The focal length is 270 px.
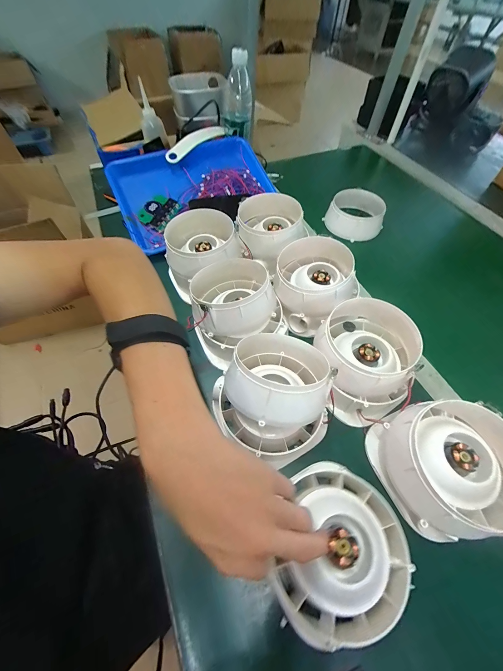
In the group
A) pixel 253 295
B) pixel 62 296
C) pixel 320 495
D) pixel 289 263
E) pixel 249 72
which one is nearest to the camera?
pixel 62 296

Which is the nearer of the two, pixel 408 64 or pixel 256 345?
pixel 256 345

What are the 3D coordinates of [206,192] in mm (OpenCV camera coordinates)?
(-102, -322, 600)

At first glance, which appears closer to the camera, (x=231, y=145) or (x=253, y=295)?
(x=253, y=295)

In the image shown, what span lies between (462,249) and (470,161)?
0.872 ft

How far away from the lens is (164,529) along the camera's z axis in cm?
29.6

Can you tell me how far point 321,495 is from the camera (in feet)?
0.90

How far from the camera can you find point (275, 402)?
27.8cm

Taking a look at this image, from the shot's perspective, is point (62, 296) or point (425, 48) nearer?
point (62, 296)

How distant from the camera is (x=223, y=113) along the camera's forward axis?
26.17 inches

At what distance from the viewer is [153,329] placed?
221mm

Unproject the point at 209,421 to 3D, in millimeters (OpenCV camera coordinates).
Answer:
(-30, 62, 191)

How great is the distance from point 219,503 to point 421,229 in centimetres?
111.9

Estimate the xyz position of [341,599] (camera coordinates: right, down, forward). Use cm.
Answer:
(7.8, 22.8, 23.1)

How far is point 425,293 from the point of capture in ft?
3.37

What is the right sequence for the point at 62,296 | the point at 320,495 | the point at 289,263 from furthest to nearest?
the point at 289,263, the point at 320,495, the point at 62,296

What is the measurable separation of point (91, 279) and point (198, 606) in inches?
13.53

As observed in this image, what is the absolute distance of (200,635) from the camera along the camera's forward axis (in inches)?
10.10

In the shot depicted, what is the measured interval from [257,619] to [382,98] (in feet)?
3.83

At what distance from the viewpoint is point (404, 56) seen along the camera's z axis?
0.70 m

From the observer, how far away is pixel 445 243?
0.95m

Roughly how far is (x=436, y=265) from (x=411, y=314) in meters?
0.20

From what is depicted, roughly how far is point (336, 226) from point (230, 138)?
0.33m
